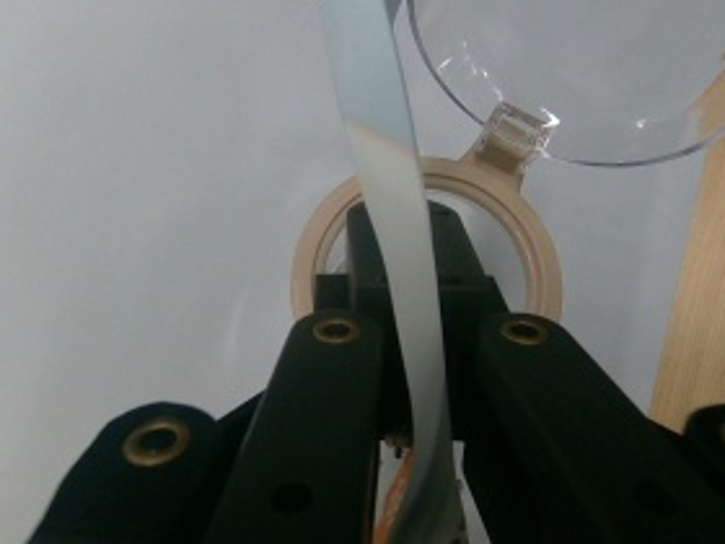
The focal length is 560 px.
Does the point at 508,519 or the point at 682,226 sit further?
the point at 682,226

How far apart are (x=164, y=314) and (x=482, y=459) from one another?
0.684ft

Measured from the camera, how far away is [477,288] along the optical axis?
0.312 ft

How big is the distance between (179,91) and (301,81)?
6.1 cm

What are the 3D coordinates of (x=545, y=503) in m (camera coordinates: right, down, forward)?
(0.019, 0.025, 0.060)

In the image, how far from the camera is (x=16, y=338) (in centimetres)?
25.5

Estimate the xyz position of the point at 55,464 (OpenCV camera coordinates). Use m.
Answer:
(-0.134, 0.084, 0.245)

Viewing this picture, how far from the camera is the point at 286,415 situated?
6.4 cm

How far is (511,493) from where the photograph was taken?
6.9 centimetres

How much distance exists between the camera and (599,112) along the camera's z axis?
142 mm

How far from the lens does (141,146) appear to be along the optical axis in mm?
272

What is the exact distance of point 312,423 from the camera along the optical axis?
0.205 feet

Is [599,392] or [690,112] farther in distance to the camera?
[690,112]

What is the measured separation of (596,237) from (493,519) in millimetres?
213

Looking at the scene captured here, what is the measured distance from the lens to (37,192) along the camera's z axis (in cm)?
26.8

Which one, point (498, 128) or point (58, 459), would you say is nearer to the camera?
point (498, 128)

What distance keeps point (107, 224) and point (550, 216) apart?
0.209 m
